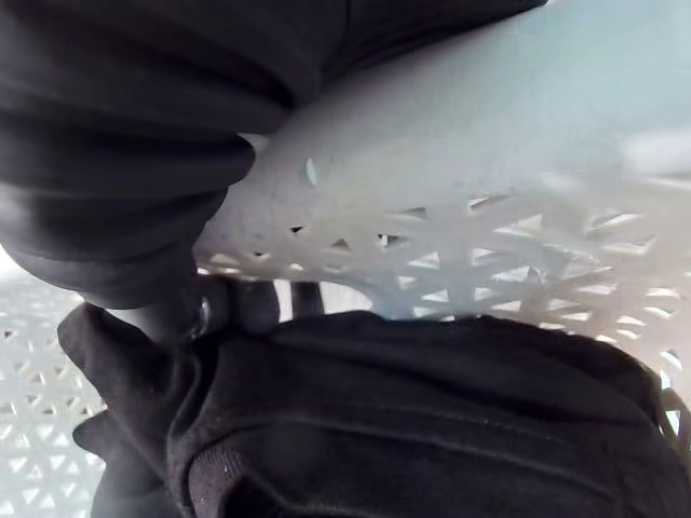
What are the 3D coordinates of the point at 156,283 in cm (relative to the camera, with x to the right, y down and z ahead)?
(-4.0, 0.3, 7.2)

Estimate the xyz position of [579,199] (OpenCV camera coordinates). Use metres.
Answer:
(0.044, -0.013, 0.060)

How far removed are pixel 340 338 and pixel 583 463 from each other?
2.56 inches

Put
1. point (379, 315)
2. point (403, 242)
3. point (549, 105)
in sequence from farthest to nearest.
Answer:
1. point (379, 315)
2. point (403, 242)
3. point (549, 105)

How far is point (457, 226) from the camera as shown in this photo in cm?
6.9

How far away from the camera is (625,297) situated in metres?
0.080

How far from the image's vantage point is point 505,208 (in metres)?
0.064

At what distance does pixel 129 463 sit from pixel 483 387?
0.363 feet

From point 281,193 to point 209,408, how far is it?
57 millimetres

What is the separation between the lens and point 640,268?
0.071 meters

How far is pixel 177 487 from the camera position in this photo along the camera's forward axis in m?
0.078

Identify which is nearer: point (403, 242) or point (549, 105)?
point (549, 105)

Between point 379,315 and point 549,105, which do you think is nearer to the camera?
point 549,105

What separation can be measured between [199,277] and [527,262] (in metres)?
0.083

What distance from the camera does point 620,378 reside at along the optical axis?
0.311ft

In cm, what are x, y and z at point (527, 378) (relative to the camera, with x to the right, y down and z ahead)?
(5.1, 2.8, 8.7)

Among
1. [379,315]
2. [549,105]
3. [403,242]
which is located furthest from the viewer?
[379,315]

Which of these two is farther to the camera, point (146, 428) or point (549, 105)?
point (146, 428)

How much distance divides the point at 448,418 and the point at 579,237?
0.165 ft

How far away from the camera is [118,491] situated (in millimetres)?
102

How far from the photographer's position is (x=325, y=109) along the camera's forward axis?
62 mm

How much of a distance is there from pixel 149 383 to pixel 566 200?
4.50 inches

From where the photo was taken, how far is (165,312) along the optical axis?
0.274 ft
